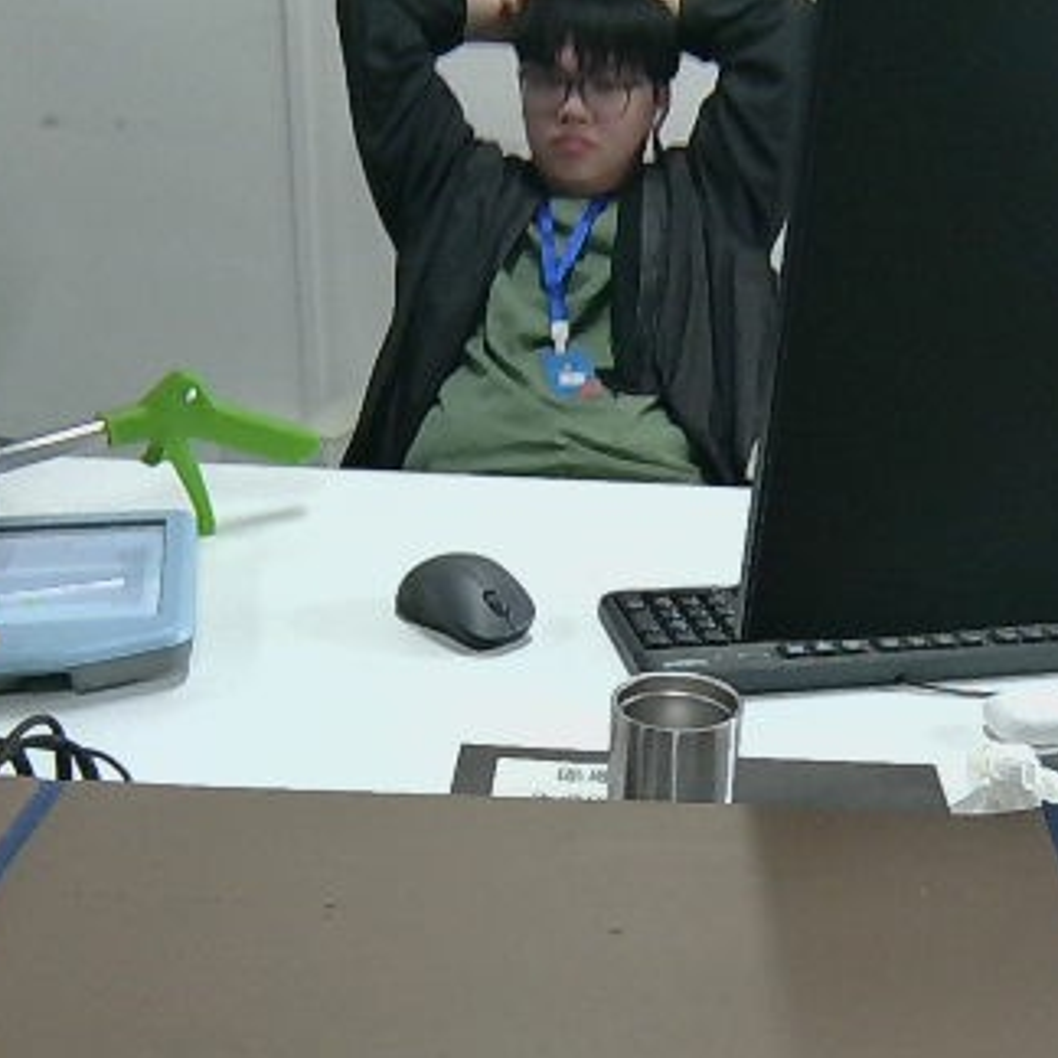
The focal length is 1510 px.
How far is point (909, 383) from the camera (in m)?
0.62
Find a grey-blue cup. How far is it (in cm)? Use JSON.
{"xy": [674, 723], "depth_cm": 66.7}
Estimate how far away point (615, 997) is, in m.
0.50
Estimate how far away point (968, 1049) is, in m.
0.49
